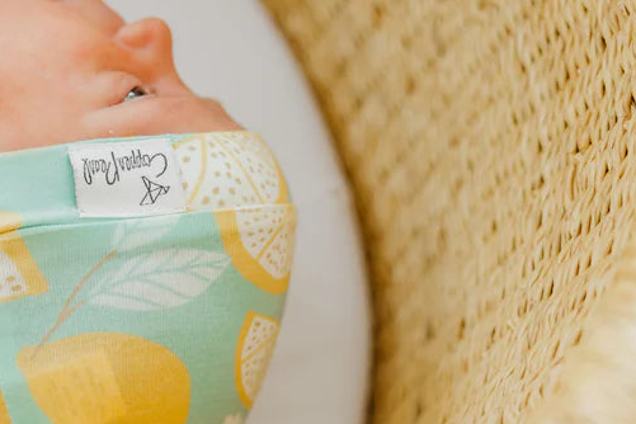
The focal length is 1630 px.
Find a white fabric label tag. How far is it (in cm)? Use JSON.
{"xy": [127, 178], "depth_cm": 47.7}
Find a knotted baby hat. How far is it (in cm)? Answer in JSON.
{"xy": [81, 356], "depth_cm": 47.3}
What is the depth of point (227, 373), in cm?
48.5
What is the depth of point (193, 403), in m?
0.48
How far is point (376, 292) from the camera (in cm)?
59.8
